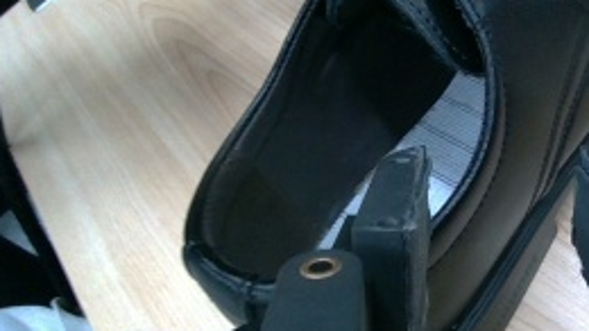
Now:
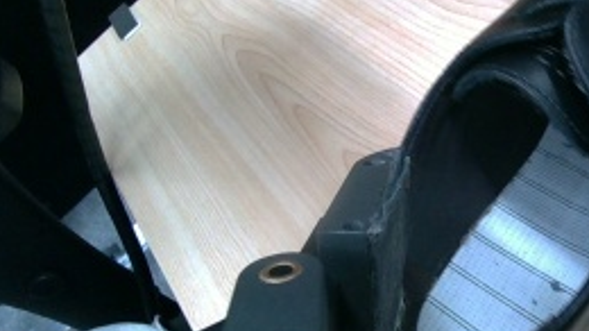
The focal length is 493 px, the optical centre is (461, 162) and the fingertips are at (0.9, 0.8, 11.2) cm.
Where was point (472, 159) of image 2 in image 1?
[366, 101]
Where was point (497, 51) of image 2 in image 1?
out of view
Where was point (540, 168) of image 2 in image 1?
[444, 116]
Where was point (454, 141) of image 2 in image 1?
[341, 77]
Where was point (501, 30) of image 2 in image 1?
out of view
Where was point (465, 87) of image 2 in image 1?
[336, 2]
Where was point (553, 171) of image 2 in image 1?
[458, 118]
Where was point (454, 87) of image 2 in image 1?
[325, 4]
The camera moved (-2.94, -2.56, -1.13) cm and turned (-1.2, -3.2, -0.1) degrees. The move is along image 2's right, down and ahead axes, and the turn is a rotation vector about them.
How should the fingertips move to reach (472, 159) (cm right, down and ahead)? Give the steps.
In image 1: (366, 101)
Lens distortion: small
Corrected for the turn = (366, 101) rotated by (1.2, 3.2, 0.1) degrees = (394, 91)
Disparity in x = 394 - 472 = -78 px
Pixels from centre = 394 - 461 = -67 px
Depth = (focal length * move right - pixels from centre * move ahead) / disparity = (493 * (-2.94) - (-67) * (-1.13)) / (-78) = (-1449.42 - 75.71) / (-78) = -1525.13 / (-78) = 19.6 cm
Right of the camera = (x - centre x) * depth / focal length = (472 - 461) * 19.6 / 493 = 0.4 cm
Down from the camera = (y - centre y) * depth / focal length = (159 - 162) * 19.6 / 493 = -0.1 cm
From the fingertips = (right, down, depth) - fingertips = (0.4, -0.1, 19.6) - (0.9, 0.8, 11.2) = (-0.5, -0.9, 8.4) cm
Between the fingers? no
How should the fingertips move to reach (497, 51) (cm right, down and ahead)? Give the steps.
In image 1: out of view, so can't triangulate
Depth ≈ 14.3 cm
Right of the camera = (x - centre x) * depth / focal length = (497 - 461) * 14.3 / 493 = 1.0 cm
Down from the camera = (y - centre y) * depth / focal length = (51 - 162) * 14.3 / 493 = -3.2 cm
From the fingertips = (right, down, depth) - fingertips = (1.0, -3.2, 14.3) - (0.9, 0.8, 11.2) = (0.1, -4.0, 3.1) cm
Between the fingers? no
